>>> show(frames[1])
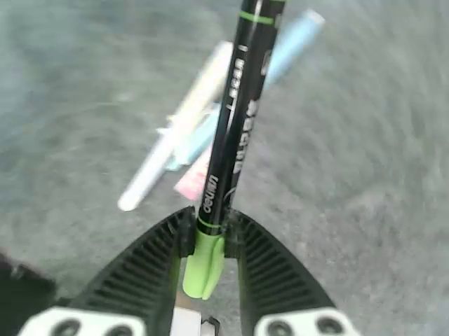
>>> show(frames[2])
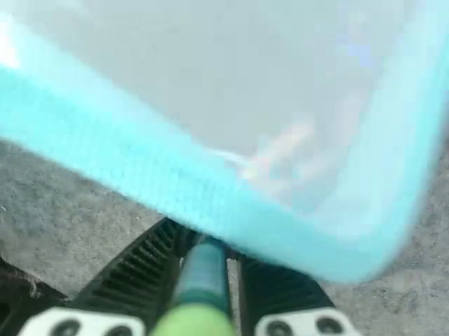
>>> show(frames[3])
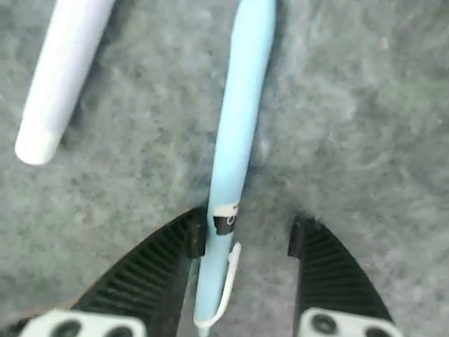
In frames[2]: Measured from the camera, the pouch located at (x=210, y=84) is eighteen centimetres away.
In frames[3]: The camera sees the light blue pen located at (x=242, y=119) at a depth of ten centimetres.
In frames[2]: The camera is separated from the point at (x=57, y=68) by seventeen centimetres.
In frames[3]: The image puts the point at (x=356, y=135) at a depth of ten centimetres.
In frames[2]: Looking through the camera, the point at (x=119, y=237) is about twenty-four centimetres away.
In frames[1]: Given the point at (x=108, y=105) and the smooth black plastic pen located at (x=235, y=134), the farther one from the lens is the point at (x=108, y=105).
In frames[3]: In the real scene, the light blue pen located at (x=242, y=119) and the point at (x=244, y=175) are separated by two centimetres, point to point.
